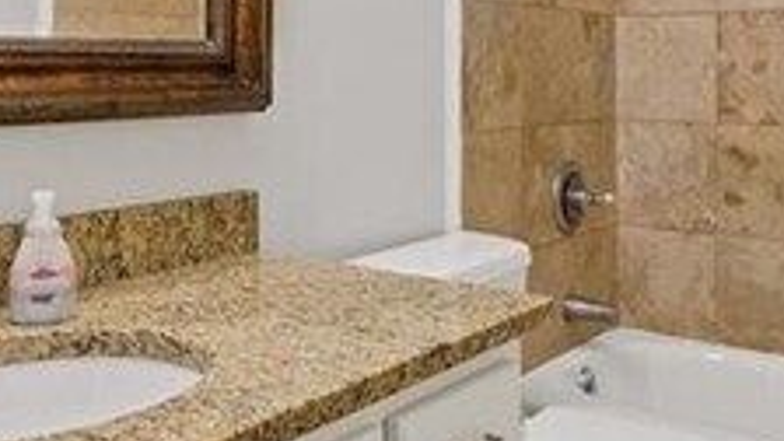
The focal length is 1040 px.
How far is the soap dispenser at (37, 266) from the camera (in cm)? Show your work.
Edge pixels: (42, 188), (42, 326)
Actual span ~ 16.4 cm
Apparent span = 326 - 188 = 138 px
Depth = focal length * actual span / apparent span = 1040 * 16.4 / 138 = 123.6 cm
